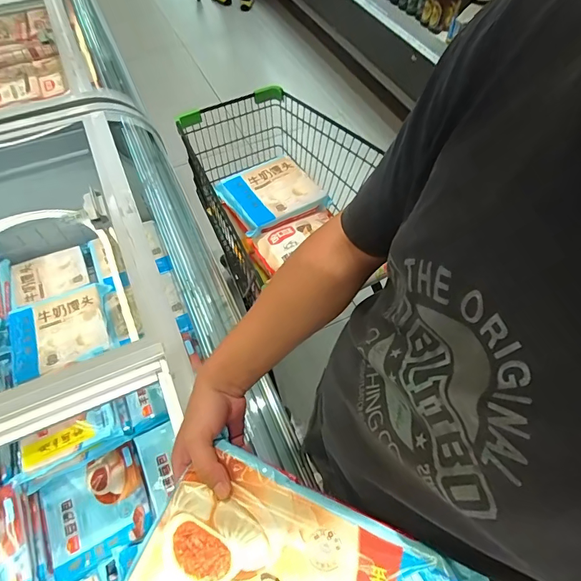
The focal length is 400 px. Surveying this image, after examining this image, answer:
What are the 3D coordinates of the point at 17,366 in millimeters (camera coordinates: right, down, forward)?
(-657, 182, 972)

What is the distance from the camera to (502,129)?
0.242m

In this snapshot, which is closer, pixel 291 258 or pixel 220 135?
pixel 291 258

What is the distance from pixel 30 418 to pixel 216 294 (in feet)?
3.675

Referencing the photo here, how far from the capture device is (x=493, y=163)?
241 millimetres

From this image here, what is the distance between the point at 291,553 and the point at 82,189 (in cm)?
115.3

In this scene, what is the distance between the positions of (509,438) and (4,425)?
0.692 m

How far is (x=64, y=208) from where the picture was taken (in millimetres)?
1212

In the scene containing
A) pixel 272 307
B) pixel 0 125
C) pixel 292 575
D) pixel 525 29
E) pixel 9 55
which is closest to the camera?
pixel 525 29

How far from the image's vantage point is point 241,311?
1.852 metres

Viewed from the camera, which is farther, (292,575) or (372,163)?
(372,163)

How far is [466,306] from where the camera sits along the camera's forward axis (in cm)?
26.1

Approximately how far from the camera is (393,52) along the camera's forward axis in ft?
6.633

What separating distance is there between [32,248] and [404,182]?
4.053 feet

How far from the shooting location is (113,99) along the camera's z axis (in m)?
1.083

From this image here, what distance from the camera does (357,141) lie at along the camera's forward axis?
1.103 meters

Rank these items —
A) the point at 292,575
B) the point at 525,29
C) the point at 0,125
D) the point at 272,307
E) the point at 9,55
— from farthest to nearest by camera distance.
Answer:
1. the point at 9,55
2. the point at 0,125
3. the point at 272,307
4. the point at 292,575
5. the point at 525,29

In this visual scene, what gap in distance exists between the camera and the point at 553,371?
209 mm

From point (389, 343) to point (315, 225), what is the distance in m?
0.788

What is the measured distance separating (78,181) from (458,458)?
1225mm

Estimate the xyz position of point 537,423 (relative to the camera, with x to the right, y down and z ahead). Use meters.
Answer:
(0.128, 0.069, 0.212)

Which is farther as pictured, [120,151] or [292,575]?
[120,151]

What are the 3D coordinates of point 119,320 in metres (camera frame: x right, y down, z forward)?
(-0.492, 0.085, 1.157)
